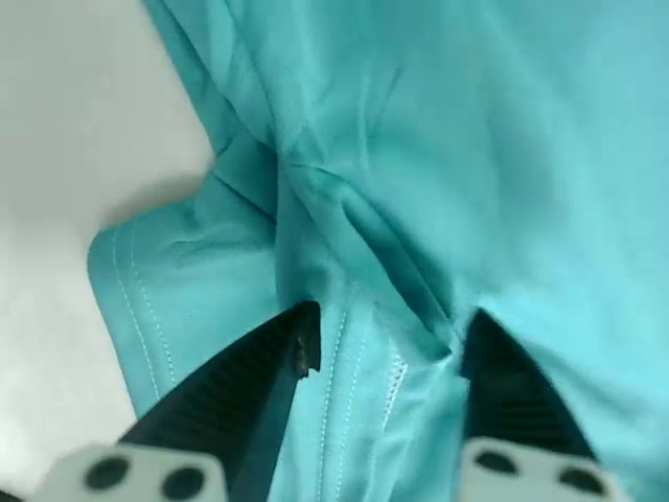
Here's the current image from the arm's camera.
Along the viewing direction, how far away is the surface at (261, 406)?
Around 0.092 m
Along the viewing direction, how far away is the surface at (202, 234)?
Around 0.127 m
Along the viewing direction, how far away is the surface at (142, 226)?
Around 0.127 m
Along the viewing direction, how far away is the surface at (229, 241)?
Around 0.129 m
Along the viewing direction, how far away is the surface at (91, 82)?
Around 0.113 m
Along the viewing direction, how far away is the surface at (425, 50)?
Around 0.113 m
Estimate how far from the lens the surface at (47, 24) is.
Around 0.108 m
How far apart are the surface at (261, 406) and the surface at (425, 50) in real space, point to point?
Around 0.088 m
